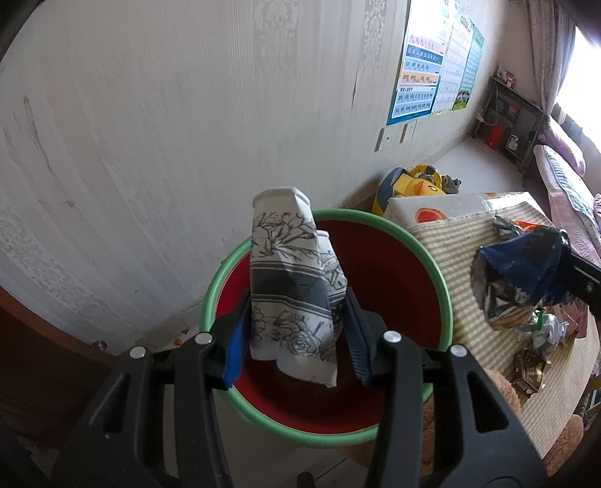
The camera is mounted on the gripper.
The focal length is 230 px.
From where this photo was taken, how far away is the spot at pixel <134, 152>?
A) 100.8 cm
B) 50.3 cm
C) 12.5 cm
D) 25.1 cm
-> D)
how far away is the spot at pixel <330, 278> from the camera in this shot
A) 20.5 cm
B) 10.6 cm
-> B)
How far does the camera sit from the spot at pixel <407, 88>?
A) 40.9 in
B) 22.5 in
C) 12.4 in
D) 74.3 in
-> B)
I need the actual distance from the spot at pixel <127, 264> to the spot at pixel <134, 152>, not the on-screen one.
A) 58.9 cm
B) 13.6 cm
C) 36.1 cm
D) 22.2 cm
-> D)
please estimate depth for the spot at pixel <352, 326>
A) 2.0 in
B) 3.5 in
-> B)
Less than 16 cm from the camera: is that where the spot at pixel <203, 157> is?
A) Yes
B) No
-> B)
